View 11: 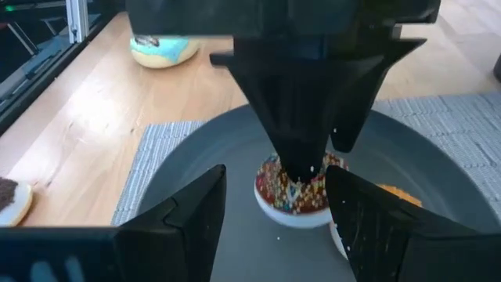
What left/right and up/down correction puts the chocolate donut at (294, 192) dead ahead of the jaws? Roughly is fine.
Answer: Right by 1 centimetre, down by 1 centimetre.
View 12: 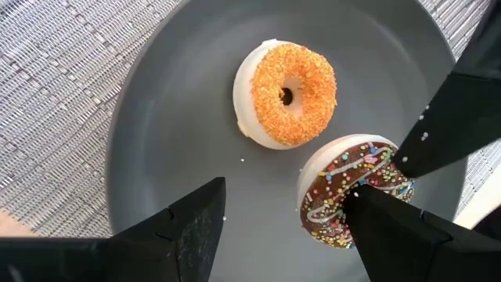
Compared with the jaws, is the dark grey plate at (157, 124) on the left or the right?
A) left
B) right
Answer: A) left
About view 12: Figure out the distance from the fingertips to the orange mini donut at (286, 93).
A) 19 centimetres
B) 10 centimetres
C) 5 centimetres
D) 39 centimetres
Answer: C) 5 centimetres
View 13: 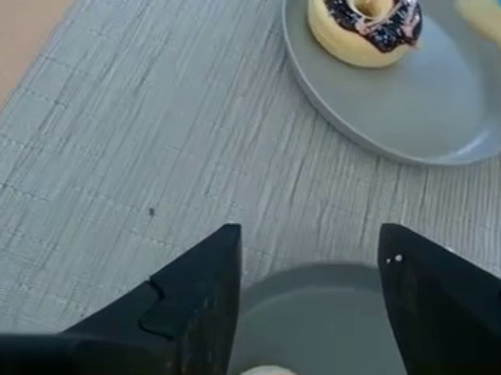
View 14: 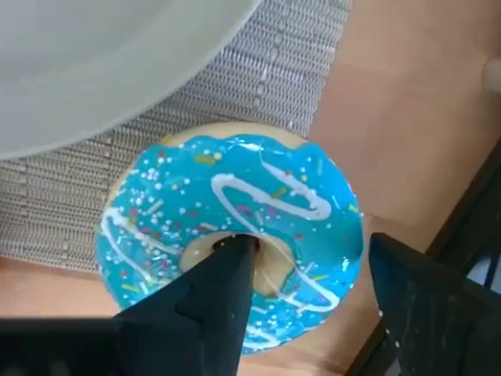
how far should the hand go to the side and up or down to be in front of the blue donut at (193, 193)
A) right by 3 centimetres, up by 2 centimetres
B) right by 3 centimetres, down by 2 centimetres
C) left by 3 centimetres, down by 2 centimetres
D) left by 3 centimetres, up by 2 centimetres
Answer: D) left by 3 centimetres, up by 2 centimetres
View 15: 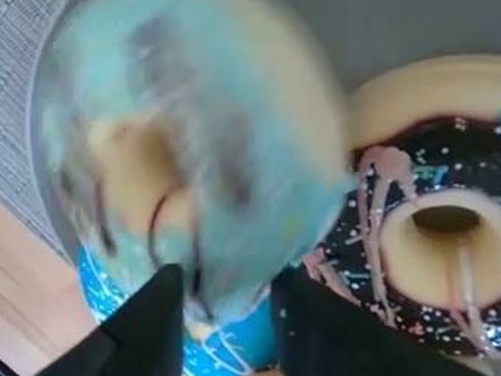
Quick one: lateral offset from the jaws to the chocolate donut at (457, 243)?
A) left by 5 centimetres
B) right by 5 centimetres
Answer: B) right by 5 centimetres
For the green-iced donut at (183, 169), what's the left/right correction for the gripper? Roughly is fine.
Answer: Left by 1 centimetre.
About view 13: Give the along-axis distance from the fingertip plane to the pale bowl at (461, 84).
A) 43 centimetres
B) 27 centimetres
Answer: B) 27 centimetres
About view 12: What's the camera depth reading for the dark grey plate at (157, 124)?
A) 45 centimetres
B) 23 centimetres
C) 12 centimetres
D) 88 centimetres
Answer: C) 12 centimetres
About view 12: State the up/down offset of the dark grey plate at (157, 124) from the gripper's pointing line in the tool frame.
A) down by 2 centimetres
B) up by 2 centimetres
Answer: B) up by 2 centimetres
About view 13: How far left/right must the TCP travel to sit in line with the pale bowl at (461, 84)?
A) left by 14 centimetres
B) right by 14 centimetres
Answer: B) right by 14 centimetres
